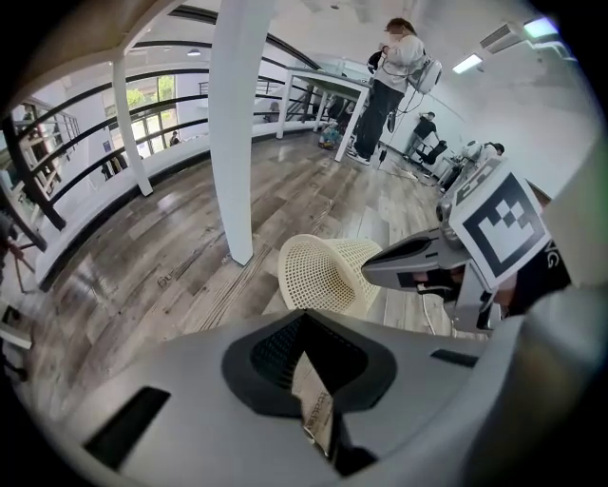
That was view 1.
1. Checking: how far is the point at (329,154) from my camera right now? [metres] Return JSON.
{"estimate_m": 1.396}
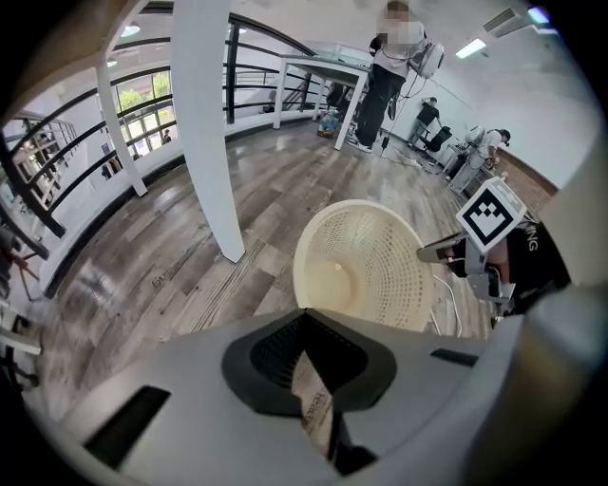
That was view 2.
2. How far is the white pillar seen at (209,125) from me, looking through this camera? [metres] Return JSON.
{"estimate_m": 0.144}
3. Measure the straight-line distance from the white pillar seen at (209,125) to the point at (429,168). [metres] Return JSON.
{"estimate_m": 3.580}
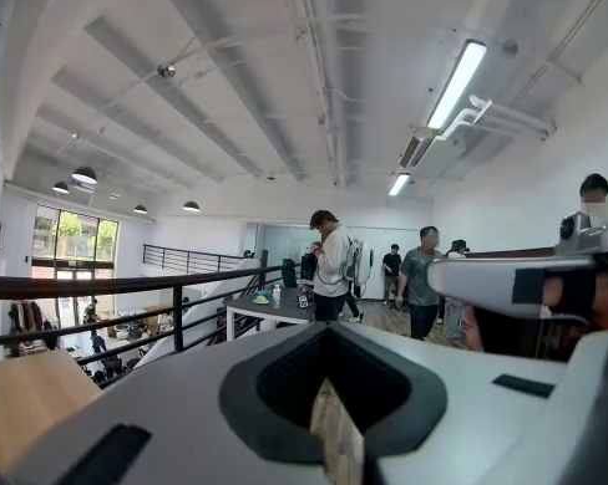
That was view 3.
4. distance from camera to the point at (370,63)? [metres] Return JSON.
{"estimate_m": 1.527}
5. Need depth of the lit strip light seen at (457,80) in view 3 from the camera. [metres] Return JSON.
{"estimate_m": 0.971}
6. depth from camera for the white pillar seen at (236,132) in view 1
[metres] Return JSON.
{"estimate_m": 0.173}
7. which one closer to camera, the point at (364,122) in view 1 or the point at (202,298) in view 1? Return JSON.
{"estimate": "point at (202,298) in view 1"}
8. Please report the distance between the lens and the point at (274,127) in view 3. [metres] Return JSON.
{"estimate_m": 3.271}
